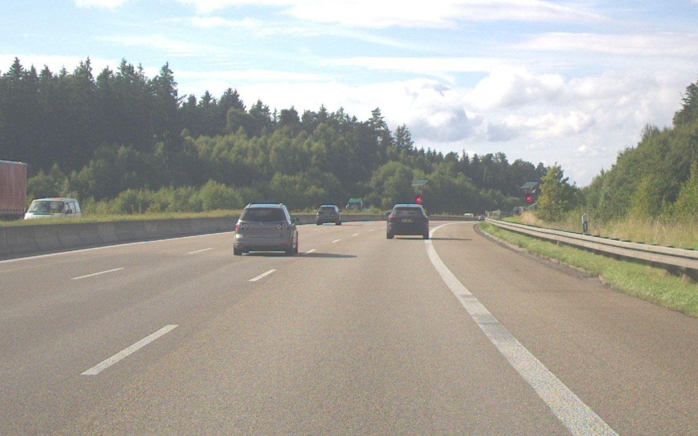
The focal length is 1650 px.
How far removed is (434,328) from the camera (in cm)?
1988

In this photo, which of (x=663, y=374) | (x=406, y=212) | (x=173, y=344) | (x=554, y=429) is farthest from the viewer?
(x=406, y=212)

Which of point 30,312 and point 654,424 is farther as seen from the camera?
point 30,312

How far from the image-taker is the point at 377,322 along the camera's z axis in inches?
819

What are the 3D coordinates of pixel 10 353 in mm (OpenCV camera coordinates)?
(-3361, 1341, 16456)

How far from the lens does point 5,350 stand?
16608mm

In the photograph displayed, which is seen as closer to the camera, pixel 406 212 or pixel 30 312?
pixel 30 312

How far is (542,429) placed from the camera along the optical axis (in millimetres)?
11132

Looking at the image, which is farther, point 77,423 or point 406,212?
point 406,212

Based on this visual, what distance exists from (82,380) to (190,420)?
2.76 metres

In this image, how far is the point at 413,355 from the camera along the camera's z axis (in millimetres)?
16477

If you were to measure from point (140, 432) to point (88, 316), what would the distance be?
432 inches

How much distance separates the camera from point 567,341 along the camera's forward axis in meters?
18.0

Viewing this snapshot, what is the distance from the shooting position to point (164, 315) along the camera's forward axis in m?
21.9

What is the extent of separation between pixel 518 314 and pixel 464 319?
130 centimetres

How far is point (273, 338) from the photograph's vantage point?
18.5m

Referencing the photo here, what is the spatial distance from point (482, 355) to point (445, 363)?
3.26ft

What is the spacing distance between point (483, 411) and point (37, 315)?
1087 centimetres

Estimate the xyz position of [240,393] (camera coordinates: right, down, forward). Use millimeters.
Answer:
(-871, 1394, 13231)

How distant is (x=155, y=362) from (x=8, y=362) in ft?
4.56

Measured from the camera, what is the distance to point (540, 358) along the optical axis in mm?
16174

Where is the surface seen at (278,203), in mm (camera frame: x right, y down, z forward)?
(-2034, -429, 47390)

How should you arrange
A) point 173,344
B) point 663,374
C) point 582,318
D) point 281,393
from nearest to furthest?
point 281,393
point 663,374
point 173,344
point 582,318
